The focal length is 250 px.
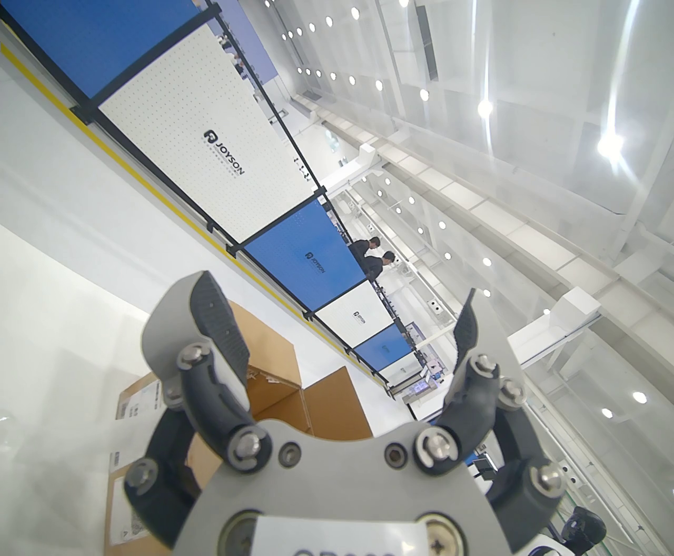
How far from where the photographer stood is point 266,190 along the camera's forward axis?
2.378 meters

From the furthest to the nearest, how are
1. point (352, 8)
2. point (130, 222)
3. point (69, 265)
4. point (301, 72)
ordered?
point (301, 72) → point (352, 8) → point (130, 222) → point (69, 265)

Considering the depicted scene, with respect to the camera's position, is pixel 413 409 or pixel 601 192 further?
pixel 413 409

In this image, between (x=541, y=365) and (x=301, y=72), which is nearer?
(x=541, y=365)

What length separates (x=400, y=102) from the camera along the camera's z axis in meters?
7.908

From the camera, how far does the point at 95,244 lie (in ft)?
4.014

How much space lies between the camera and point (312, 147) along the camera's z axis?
973.3cm

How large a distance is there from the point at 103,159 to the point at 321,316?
296.2cm

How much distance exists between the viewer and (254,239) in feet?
8.774

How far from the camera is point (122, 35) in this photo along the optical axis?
1.427 meters

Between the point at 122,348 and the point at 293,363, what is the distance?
1.120 feet

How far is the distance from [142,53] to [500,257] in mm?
8319

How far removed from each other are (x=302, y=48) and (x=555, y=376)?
48.073 ft

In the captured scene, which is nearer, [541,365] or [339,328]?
[339,328]

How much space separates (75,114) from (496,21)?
22.656ft

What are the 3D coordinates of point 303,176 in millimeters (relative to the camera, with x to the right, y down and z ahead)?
(-378, -978, 2403)

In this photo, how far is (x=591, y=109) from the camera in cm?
417.9

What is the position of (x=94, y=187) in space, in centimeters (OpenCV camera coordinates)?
(-149.2, -54.2, 141.3)

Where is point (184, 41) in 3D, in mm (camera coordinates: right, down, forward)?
(-1069, -1586, 1551)

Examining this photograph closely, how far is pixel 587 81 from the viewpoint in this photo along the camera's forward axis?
3.932 m

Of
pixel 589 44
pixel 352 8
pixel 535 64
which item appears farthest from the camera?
pixel 352 8

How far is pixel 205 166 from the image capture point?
6.844 feet

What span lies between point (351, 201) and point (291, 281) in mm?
7411
